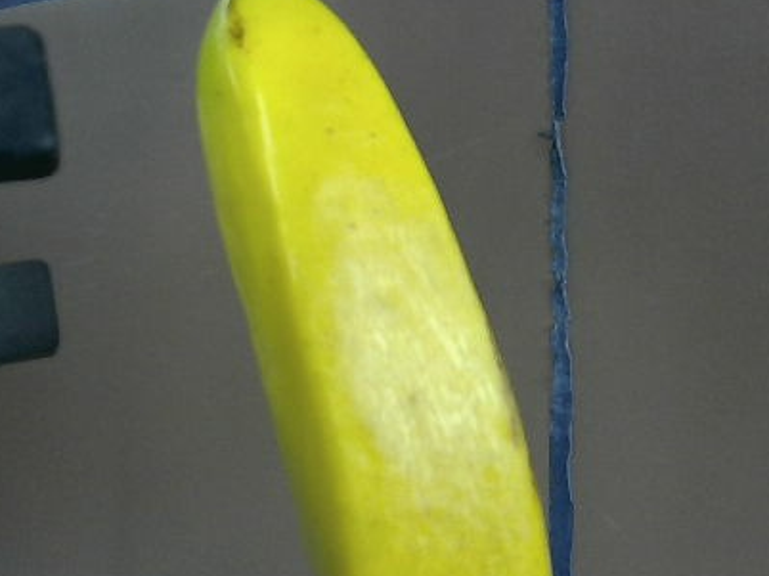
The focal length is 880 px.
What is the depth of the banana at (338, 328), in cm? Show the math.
Real span ≈ 3.4 cm
Endpoints: (256, 351), (475, 291)
Span in the image = √((475 - 256)² + (351 - 291)²) = 227 px
Depth = focal length × real span / span in the image = 880 × 3.4 / 227 = 13.2 cm
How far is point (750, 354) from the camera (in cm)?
33.2
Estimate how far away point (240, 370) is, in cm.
44.2
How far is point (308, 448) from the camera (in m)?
0.125
